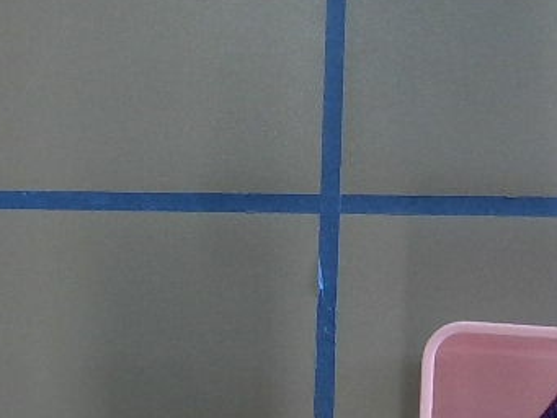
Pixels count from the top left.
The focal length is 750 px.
Q: the depth at the spot at pixel 432,307 in centimetres?
A: Around 38 centimetres.
Q: Give me the range from the camera to the spot at pixel 111,12. (Unit: centimetres)
A: That's 42 centimetres.
Q: Let me check the distance from the spot at pixel 111,12 to the spot at pixel 432,307. (Unit: centimetres)
A: 23 centimetres or so.
Q: I need to know if the spot at pixel 85,111 is closer than 80 centimetres to the camera. Answer yes or no.
A: yes
